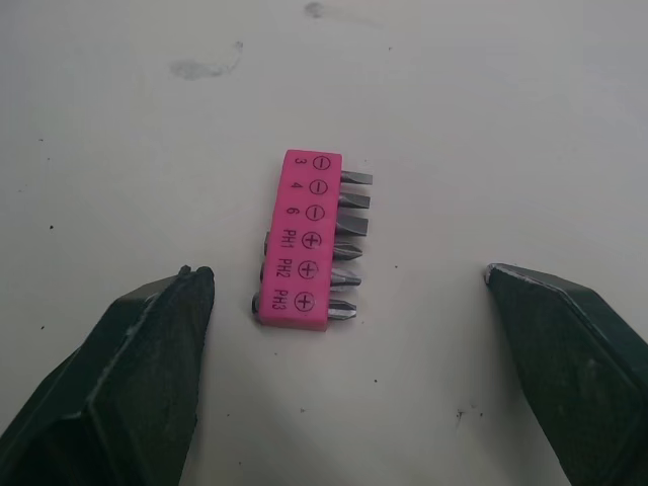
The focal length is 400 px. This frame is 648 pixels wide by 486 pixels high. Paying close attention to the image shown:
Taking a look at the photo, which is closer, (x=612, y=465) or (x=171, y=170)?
(x=612, y=465)

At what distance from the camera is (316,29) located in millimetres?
140

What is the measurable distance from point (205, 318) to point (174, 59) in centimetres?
9.3

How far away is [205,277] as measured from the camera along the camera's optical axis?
0.305ft

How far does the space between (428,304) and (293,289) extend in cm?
3.4

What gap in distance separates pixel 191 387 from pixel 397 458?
4.5 cm

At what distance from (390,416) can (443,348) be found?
0.79 inches

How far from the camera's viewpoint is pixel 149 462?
0.060m

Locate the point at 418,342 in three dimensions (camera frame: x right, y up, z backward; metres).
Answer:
(0.022, -0.023, -0.094)

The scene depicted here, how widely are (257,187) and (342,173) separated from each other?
0.92 inches

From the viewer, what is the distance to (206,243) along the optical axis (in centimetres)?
10.2

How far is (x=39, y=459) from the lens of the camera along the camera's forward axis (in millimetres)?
52

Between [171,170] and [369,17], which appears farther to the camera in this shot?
[369,17]

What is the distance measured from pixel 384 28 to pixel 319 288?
10.4 centimetres

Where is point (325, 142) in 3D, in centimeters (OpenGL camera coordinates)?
(0.0, 2.9, -11.5)

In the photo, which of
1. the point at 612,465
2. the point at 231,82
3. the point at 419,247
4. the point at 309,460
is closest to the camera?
the point at 612,465

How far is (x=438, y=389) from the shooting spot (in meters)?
0.090

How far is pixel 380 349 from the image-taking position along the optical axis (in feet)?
0.304

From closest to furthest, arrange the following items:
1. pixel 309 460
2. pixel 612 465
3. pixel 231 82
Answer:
pixel 612 465
pixel 309 460
pixel 231 82

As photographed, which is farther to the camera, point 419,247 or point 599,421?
point 419,247

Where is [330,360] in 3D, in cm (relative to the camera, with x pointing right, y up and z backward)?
(0.1, -2.7, -9.1)

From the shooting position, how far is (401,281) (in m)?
0.099

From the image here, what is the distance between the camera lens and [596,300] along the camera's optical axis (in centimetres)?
6.8
